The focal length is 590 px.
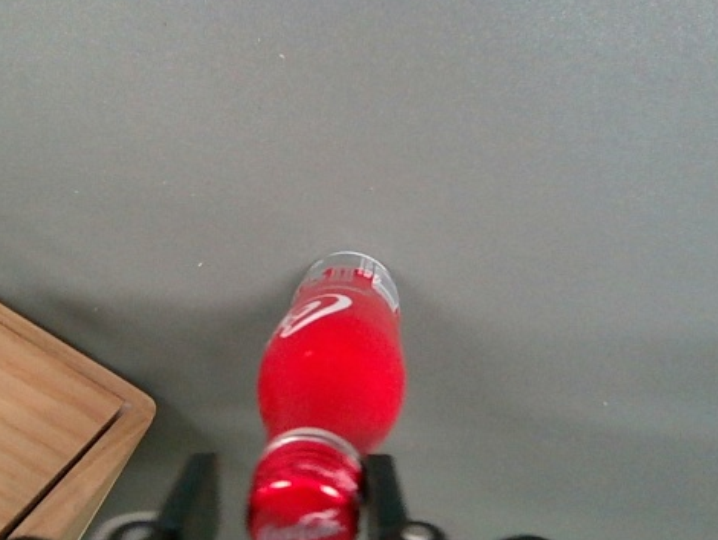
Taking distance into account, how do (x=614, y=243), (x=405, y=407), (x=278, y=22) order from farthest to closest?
(x=405, y=407) → (x=614, y=243) → (x=278, y=22)

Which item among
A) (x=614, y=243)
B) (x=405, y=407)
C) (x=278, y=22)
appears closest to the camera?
(x=278, y=22)

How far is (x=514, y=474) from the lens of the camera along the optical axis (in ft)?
1.109

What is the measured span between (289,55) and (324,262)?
0.331 ft

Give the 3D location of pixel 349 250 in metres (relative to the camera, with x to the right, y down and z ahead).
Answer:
(-0.006, -0.010, 0.306)

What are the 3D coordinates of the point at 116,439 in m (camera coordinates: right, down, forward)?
(-0.118, 0.083, 0.277)

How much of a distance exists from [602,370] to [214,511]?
0.796ft

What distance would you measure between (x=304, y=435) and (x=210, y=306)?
0.609ft

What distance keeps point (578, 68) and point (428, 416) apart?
0.633 ft

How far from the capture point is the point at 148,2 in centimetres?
27.7

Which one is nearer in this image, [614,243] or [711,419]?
[614,243]

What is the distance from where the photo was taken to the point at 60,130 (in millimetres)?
292

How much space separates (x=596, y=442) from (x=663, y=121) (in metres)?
0.172

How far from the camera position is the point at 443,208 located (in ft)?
0.986

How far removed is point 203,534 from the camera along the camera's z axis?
0.433 feet

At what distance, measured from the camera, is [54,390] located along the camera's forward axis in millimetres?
277

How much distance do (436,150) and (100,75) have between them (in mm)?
171

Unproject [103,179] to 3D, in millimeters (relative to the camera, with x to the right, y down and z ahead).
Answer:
(-133, -47, 298)

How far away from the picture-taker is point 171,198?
300 millimetres

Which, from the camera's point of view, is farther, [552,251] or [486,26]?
[552,251]

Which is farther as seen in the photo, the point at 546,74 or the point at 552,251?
the point at 552,251

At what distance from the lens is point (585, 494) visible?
1.119 feet

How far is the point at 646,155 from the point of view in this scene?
29.3cm
